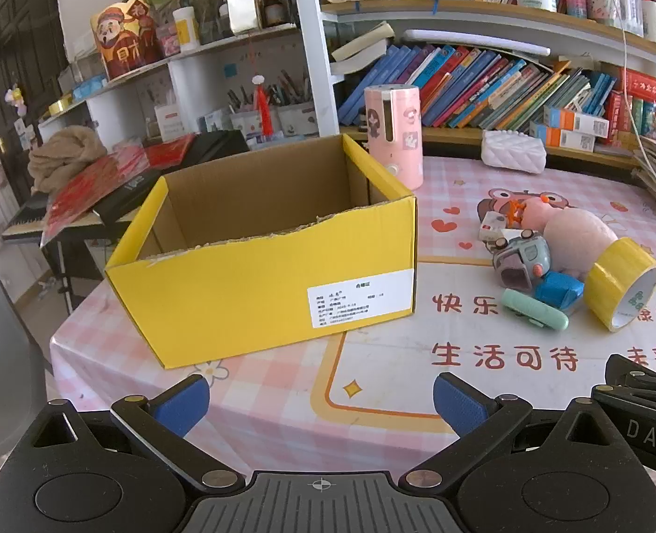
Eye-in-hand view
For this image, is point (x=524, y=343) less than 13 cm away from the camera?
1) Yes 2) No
2

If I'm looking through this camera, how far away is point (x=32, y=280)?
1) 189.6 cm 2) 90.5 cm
1

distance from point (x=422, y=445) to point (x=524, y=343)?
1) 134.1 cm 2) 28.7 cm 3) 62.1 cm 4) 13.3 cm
4

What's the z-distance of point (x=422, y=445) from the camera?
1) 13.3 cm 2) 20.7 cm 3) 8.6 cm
2

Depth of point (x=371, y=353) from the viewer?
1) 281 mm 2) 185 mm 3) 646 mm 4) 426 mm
1

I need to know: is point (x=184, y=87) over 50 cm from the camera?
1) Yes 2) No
1

